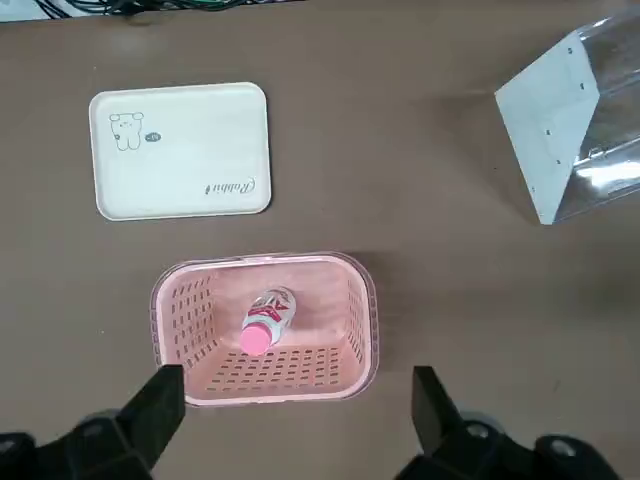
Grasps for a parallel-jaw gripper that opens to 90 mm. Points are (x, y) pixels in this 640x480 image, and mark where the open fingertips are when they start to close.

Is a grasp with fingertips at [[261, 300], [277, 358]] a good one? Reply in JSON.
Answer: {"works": true}

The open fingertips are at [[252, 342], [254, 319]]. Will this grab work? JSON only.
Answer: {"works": false, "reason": "too_narrow"}

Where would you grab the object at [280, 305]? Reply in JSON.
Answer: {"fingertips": [[247, 305], [264, 360]]}

